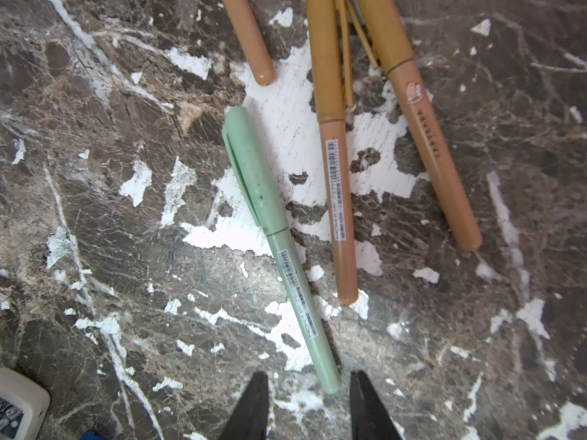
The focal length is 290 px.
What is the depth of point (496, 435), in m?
0.142
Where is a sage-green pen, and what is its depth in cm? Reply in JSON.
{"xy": [247, 157], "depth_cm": 13.7}
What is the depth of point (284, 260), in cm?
14.0
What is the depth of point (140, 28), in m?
0.153
